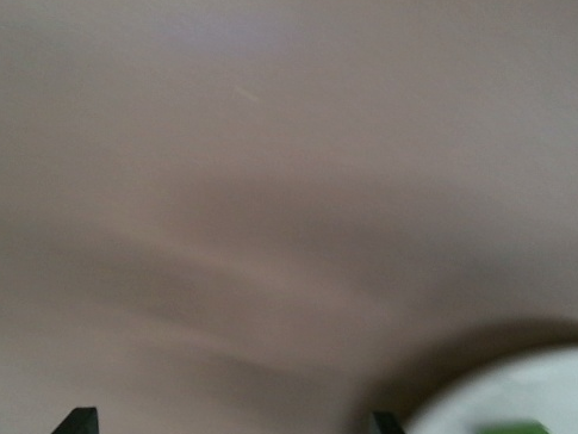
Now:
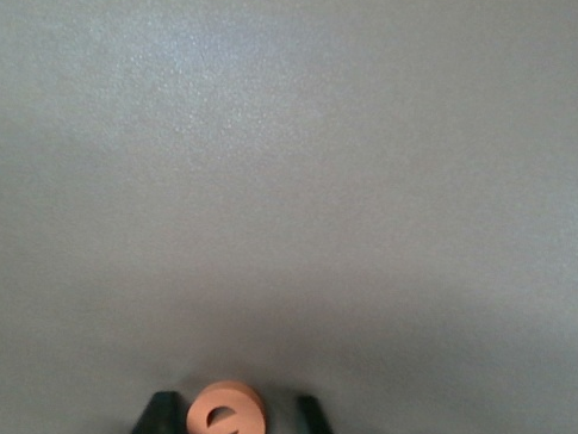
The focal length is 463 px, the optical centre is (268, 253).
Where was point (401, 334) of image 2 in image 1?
out of view
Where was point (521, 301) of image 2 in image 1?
[68, 83]
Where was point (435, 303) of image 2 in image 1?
[4, 88]
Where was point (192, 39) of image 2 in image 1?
out of view
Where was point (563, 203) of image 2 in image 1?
out of view
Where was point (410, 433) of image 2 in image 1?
[10, 192]
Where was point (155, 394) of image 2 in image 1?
on the gripper
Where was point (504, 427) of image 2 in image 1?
[76, 185]
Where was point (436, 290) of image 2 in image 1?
[2, 77]
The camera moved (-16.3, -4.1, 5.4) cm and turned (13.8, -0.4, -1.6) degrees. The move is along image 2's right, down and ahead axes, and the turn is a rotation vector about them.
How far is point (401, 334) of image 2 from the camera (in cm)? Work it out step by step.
Same point in image 1: out of view, so can't triangulate
Depth by eye ≈ 15.1 cm
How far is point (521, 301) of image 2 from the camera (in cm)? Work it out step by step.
Same point in image 1: (68, 83)
Lens distortion: small
With the camera's turn undone = (68, 83) rotated by (-13.8, 0.4, 1.6) degrees = (86, 197)
Parallax in x = 86 - 521 = -435 px
Pixels from centre = 86 - 268 = -182 px
Depth = (focal length · move right - pixels from centre · move ahead) / parallax = (463 · (-16.3) - (-182) · 5.4) / (-435) = (-7546.9 - (-982.8)) / (-435) = -6564.1 / (-435) = 15.1 cm
